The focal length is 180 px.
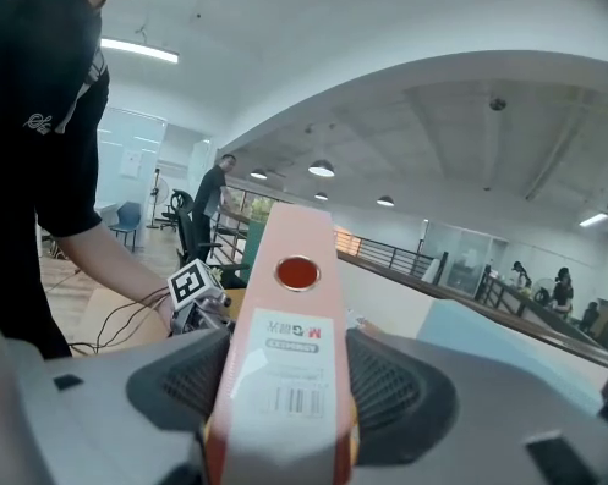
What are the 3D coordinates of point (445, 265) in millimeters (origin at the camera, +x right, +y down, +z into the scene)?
(4677, 777, 5294)

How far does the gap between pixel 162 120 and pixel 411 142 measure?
5288mm

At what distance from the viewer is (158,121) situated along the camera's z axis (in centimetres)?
230.2

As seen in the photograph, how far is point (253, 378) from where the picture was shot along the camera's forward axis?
0.085 metres

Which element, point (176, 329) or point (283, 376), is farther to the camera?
point (176, 329)

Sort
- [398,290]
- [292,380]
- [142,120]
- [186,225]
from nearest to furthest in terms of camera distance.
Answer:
[292,380] < [398,290] < [186,225] < [142,120]

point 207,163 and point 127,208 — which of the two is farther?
point 207,163

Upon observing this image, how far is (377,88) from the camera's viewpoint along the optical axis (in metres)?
0.987

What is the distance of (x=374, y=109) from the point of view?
9.791 feet

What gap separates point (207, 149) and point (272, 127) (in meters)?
1.971

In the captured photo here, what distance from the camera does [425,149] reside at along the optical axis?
386.9 centimetres

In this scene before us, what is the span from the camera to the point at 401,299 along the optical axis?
27.55 inches

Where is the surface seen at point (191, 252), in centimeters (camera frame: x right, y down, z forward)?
(-82.9, 7.6, 120.8)

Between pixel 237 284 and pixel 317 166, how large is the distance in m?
2.689

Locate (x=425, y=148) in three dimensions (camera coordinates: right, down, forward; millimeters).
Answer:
(3000, -2264, 3799)

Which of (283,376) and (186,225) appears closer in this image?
(283,376)

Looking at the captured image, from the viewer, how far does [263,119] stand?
1870mm

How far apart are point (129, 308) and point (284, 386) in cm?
61.7

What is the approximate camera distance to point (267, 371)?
89 millimetres

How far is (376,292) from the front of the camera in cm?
78.6

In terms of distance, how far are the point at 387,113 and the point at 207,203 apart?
3621mm

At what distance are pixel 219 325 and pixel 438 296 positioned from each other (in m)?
0.736

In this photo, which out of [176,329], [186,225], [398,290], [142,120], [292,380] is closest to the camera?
[292,380]
